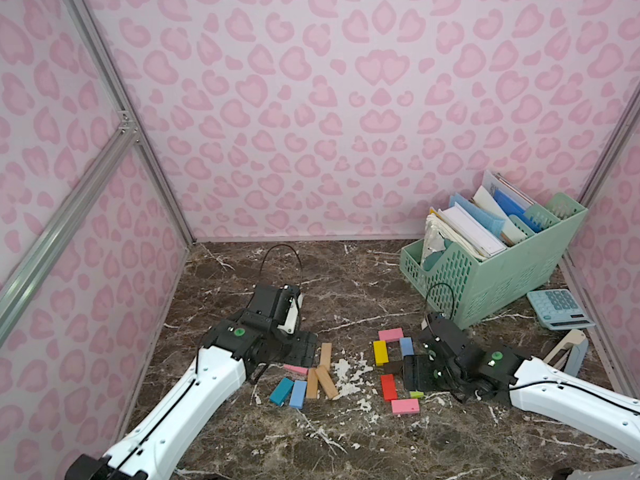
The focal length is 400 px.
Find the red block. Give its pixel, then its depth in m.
(388, 383), 0.924 m
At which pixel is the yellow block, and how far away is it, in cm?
(381, 357), 96.6 cm
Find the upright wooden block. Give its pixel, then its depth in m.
(326, 346), 0.986 m
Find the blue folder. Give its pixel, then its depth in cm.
(509, 205), 99.8 cm
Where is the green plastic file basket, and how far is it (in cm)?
(472, 291), 87.6 cm
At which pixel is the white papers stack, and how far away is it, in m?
(445, 224), 0.897 m
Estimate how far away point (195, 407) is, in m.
0.473
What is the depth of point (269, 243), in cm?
123.6
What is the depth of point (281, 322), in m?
0.651
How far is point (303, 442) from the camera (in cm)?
85.2
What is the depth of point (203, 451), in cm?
84.1
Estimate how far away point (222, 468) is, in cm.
81.8
